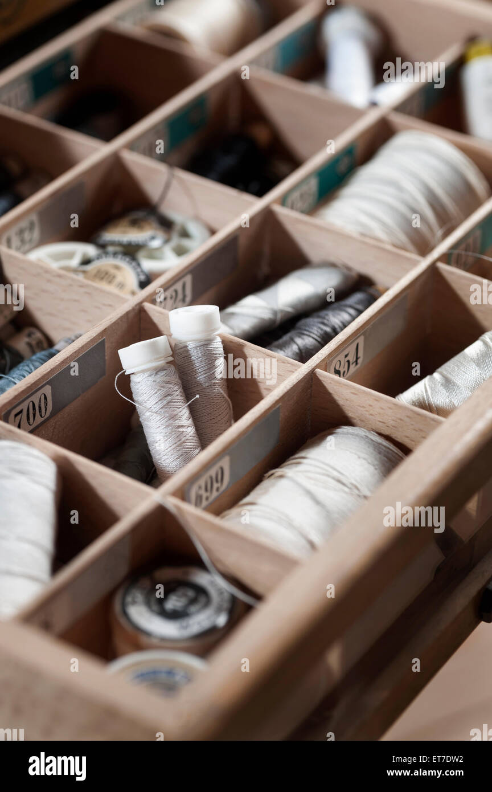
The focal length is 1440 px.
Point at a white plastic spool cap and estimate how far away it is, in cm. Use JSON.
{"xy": [351, 27], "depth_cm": 71.9}
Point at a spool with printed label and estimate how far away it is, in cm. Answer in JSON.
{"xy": [173, 611], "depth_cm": 43.4}
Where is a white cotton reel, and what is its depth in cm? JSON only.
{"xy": [315, 489], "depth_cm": 47.0}
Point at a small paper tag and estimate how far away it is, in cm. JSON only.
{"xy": [235, 462], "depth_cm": 48.0}
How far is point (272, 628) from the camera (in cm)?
39.7
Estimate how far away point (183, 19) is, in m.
0.719
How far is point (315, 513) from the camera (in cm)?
46.0
